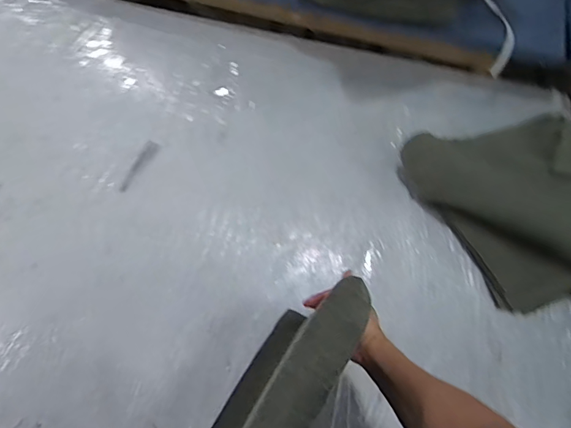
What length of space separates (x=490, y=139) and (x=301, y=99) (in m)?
0.482

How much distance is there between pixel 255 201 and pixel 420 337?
48.2 centimetres

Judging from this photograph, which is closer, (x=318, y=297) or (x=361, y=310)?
(x=361, y=310)

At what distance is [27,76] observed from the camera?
1227mm

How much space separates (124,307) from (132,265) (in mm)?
96

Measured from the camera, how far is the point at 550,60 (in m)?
1.137

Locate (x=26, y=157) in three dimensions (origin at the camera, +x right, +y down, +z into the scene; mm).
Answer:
(-640, -140, 1099)

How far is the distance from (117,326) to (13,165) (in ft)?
1.681

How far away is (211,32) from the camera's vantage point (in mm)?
1266

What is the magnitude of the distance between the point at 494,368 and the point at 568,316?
0.195 m

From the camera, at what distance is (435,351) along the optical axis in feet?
2.824

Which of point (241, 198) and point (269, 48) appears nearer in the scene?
point (241, 198)

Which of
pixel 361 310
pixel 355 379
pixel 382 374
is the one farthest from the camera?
pixel 355 379

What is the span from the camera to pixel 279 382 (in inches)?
18.65

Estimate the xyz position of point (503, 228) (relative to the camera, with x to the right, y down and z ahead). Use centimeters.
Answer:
(47.9, 3.1, 91.4)

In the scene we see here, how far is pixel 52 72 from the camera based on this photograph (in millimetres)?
1235

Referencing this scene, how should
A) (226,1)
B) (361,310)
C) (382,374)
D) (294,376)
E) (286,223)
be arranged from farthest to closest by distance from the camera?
1. (226,1)
2. (286,223)
3. (382,374)
4. (361,310)
5. (294,376)

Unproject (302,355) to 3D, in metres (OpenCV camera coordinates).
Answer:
(0.020, 0.160, 0.487)

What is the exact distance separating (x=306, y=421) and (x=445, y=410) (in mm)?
194

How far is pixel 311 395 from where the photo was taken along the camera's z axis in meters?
0.463

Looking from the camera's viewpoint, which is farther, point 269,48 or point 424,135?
point 269,48

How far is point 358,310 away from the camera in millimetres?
517

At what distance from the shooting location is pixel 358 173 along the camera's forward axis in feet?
3.485
